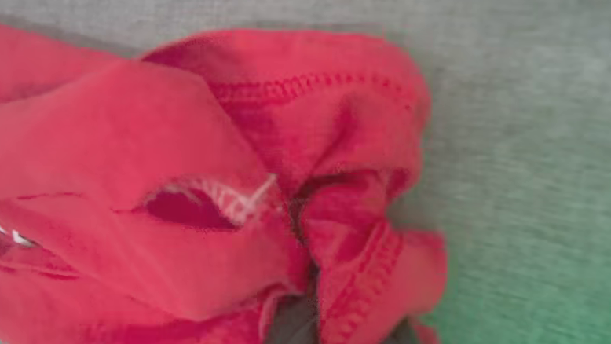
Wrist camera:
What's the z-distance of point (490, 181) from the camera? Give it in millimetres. About 82 mm.
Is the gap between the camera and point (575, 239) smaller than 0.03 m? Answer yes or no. No.
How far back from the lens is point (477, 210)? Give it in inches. About 3 in.
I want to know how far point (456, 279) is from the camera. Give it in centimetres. About 9 cm.
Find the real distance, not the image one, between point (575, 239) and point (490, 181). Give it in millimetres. About 20 mm.
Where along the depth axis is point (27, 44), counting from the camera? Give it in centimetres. About 15 cm.
